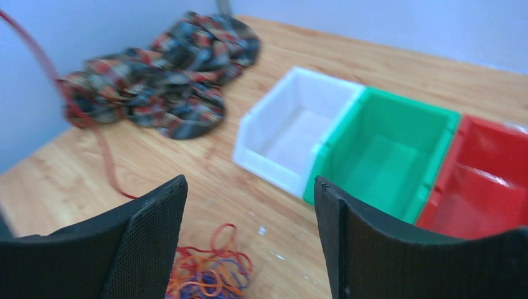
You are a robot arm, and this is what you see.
Question: Is the plaid cloth near x=152, y=86's pixel x-coordinate less than half the image width?
Answer: yes

Question: Does the plaid cloth near x=152, y=86 lie within pixel columns 0 to width / 2?
Answer: yes

